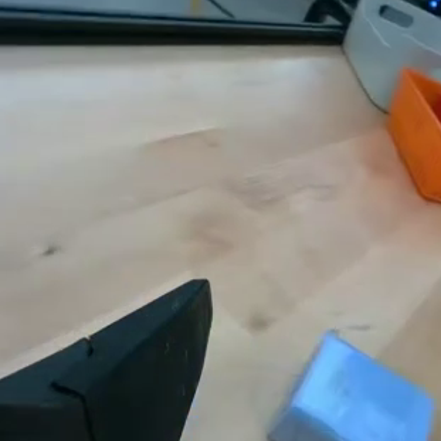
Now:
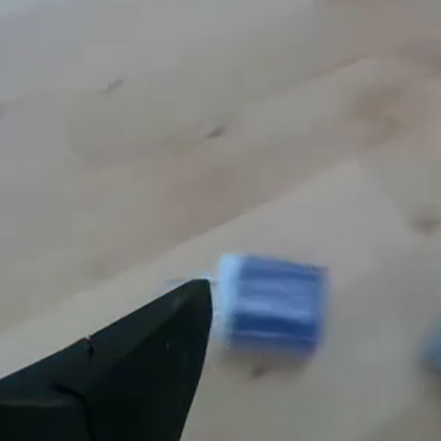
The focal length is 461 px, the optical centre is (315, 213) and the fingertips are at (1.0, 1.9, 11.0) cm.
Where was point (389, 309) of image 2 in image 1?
[235, 398]
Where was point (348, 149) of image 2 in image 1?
[182, 265]
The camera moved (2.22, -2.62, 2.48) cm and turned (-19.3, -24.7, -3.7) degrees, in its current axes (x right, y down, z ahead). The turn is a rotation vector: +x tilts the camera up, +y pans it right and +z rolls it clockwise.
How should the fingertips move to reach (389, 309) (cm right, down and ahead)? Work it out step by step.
In image 1: (235, 398)
Lens distortion: small
With the camera's turn undone = (235, 398) rotated by (19.3, 24.7, 3.7) degrees = (431, 234)
Parallax in y = 234 - 309 = -75 px
Pixels from centre = 234 - 213 = 21 px
Depth = (focal length * move down - pixels from centre * move ahead) / parallax = (461 * (-2.62) - 21 * 2.48) / (-75) = (-1207.82 - 52.08) / (-75) = -1259.9 / (-75) = 16.8 cm
Right of the camera = (x - centre x) * depth / focal length = (389 - 315) * 16.8 / 461 = 2.7 cm
Down from the camera = (y - centre y) * depth / focal length = (309 - 213) * 16.8 / 461 = 3.5 cm
Offset = (right, down, depth) - fingertips = (2.7, 3.5, 16.8) - (1.0, 1.9, 11.0) = (1.7, 1.6, 5.8) cm
Would closing now pinch that exact spot? no
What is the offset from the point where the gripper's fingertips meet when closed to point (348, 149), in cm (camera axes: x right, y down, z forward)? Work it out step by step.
In image 1: (182, 265)
Lens distortion: small
With the camera's turn undone = (182, 265) rotated by (19.3, 24.7, 3.7) degrees = (388, 104)
Parallax in y = 104 - 149 = -45 px
Pixels from centre = 104 - 213 = -109 px
Depth = (focal length * move down - pixels from centre * move ahead) / parallax = (461 * (-2.62) - (-109) * 2.48) / (-45) = (-1207.82 - (-270.32)) / (-45) = -937.5 / (-45) = 20.8 cm
Right of the camera = (x - centre x) * depth / focal length = (348 - 315) * 20.8 / 461 = 1.5 cm
Down from the camera = (y - centre y) * depth / focal length = (149 - 213) * 20.8 / 461 = -2.9 cm
Offset = (right, down, depth) - fingertips = (1.5, -2.9, 20.8) - (1.0, 1.9, 11.0) = (0.5, -4.8, 9.8) cm
Would closing now pinch that exact spot? no
